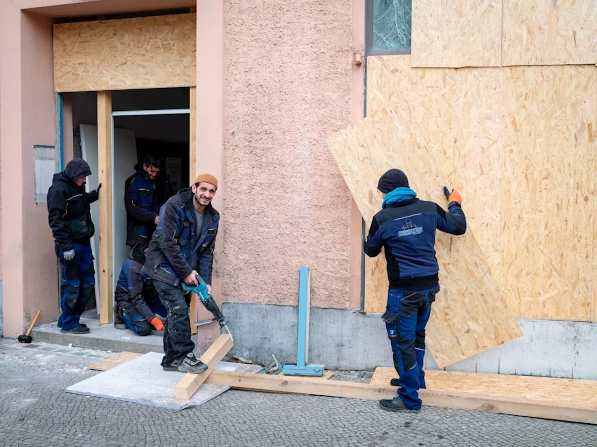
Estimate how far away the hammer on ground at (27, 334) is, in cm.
694.5
